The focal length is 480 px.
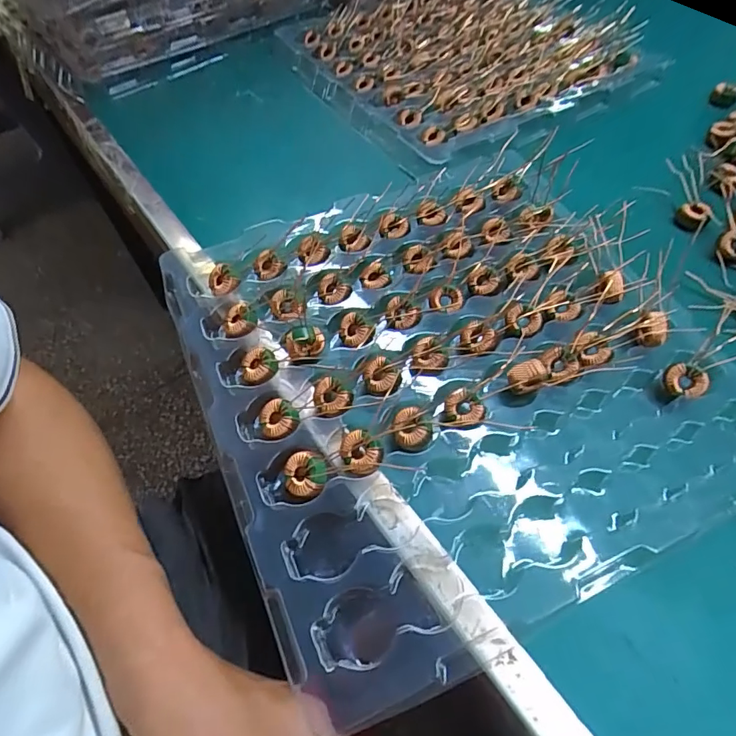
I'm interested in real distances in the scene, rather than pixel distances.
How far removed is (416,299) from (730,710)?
0.247 m

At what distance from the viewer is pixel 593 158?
0.431 meters

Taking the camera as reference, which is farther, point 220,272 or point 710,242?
point 710,242

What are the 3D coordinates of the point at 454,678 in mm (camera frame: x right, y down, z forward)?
(37, 132, 208)

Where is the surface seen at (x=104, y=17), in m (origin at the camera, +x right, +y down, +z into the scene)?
(-0.255, -0.339, 0.456)

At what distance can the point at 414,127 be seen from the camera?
0.424 metres

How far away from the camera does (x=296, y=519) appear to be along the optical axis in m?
0.231

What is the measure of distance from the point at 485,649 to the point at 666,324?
0.678ft

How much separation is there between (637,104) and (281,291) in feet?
1.307

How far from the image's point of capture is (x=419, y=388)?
276 mm

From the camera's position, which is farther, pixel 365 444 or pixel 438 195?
pixel 438 195

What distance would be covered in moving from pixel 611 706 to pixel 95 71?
638 millimetres

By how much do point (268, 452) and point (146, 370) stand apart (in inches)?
40.19

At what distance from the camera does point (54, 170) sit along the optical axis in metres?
1.320

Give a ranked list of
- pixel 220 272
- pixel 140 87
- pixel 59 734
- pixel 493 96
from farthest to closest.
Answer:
pixel 140 87, pixel 493 96, pixel 220 272, pixel 59 734

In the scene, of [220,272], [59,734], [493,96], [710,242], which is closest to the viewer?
[59,734]

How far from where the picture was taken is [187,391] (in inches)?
43.82

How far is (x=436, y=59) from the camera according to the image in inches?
19.05

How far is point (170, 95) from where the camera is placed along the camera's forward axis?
50.8 centimetres

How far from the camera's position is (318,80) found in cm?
48.5

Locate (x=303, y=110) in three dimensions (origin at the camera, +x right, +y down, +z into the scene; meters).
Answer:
(-0.067, -0.268, 0.497)

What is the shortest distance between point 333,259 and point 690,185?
0.911 ft
